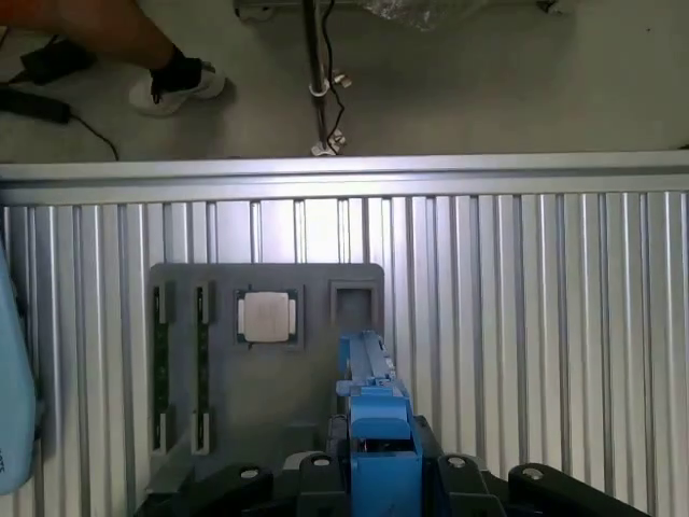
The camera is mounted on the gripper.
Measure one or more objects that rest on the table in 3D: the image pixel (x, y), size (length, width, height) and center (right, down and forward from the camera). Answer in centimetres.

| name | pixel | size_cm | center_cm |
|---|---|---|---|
| gray plastic board | [234, 401] | [19.2, 17.5, 3.6] | [-6.5, 9.2, 36.0] |

